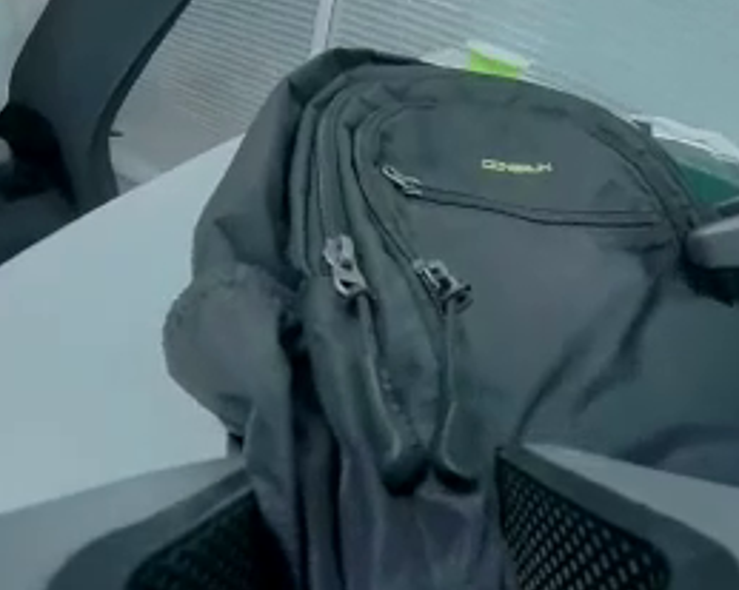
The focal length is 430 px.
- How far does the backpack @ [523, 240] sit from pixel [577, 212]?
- 4.7 cm
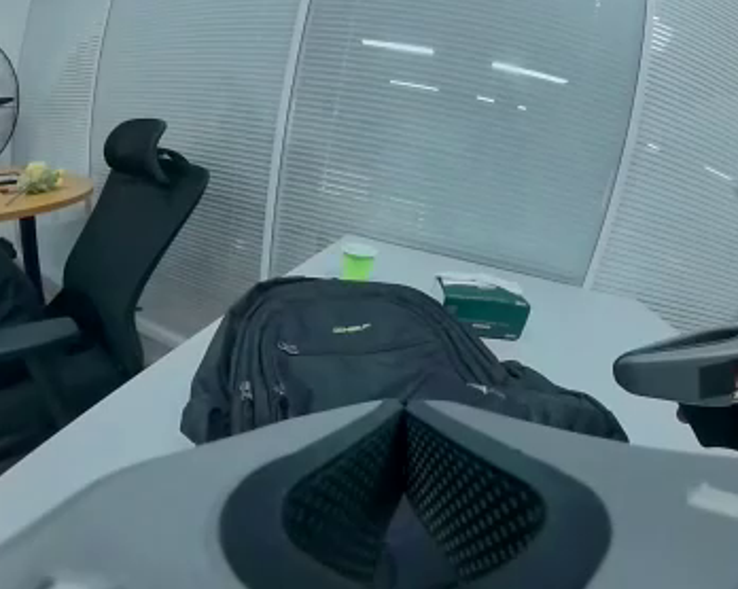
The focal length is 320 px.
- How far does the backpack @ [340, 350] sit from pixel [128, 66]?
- 151.5 cm
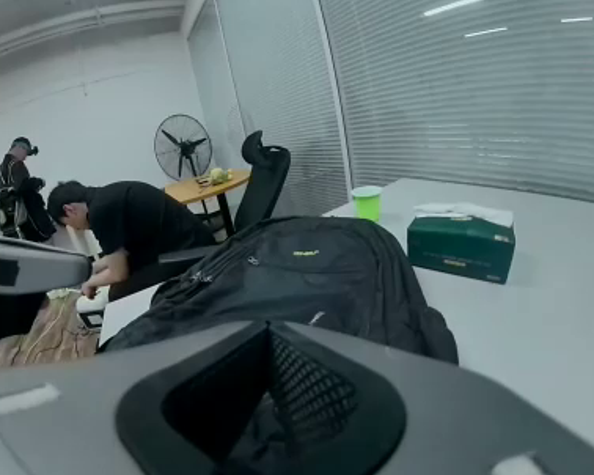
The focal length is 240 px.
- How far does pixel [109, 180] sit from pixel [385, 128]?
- 277.4 cm
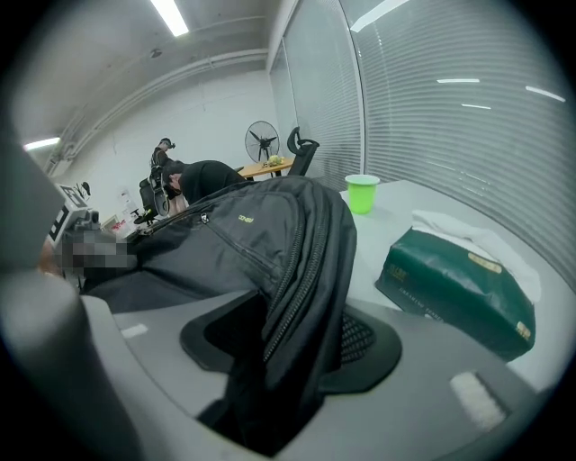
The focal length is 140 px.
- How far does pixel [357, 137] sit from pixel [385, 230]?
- 71.6 cm
